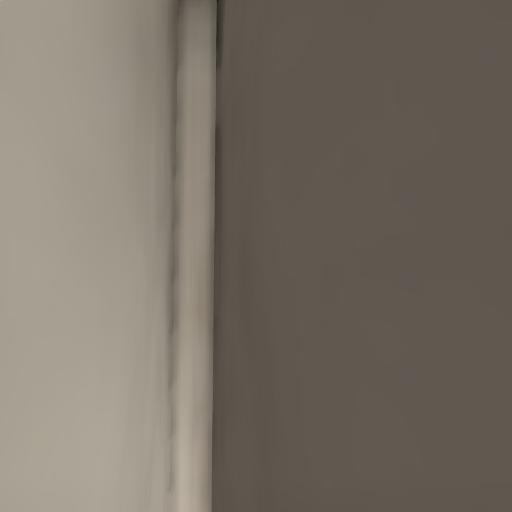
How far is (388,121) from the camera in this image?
114 mm

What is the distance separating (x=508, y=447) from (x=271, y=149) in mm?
288

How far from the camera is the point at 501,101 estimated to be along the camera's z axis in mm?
72

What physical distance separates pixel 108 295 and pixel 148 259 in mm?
200

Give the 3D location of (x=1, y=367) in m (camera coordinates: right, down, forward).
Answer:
(-0.098, 0.043, 0.093)

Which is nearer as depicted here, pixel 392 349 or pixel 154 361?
pixel 392 349

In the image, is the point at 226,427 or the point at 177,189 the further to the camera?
the point at 177,189

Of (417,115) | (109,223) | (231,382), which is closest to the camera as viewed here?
(417,115)

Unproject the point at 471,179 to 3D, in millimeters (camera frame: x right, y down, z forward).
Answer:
(72, -25, 80)

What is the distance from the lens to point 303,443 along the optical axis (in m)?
0.195

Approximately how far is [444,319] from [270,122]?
0.917 feet

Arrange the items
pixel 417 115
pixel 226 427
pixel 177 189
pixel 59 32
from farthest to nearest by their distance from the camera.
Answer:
pixel 177 189 > pixel 226 427 > pixel 59 32 > pixel 417 115

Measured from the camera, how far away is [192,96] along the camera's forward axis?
1.020 meters

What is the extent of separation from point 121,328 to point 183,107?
104.3 cm

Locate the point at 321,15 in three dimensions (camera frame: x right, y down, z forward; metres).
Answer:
(0.048, -0.177, 0.177)

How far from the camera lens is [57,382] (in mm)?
132

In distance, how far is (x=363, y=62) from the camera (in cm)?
13.2

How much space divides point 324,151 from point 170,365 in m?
0.926

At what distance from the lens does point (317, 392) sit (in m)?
0.174

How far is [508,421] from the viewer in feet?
0.229

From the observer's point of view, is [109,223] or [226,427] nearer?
[109,223]

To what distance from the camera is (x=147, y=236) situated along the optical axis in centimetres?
39.0

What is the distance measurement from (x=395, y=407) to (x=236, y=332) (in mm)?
403
